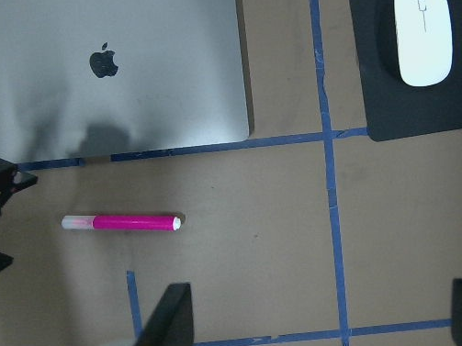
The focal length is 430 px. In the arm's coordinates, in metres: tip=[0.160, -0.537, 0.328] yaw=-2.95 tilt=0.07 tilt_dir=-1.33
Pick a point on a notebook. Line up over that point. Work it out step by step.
Notebook: pixel (117, 53)
Spot straight below the gripper: (300, 176)
Gap right in the picture ≈ -0.202 m
Gap up in the picture ≈ 0.142 m
Picture right, in the arm's axes = (cos(yaw), sin(yaw)) = (cos(-2.95), sin(-2.95)) = (-0.982, -0.190)
Picture up, in the arm's axes = (-sin(yaw), cos(yaw)) = (0.190, -0.982)
Move = gap right × picture right + gap up × picture up = -0.202 × (-0.982, -0.190) + 0.142 × (0.190, -0.982) = (0.225, -0.101) m
Target = tip + move = (0.160, -0.537) + (0.225, -0.101) = (0.385, -0.638) m
Distance to move = √(0.225² + (-0.101)²) = 0.247 m
Lined up to begin with (within 0.02 m)? 0.247 ≥ 0.02, so no
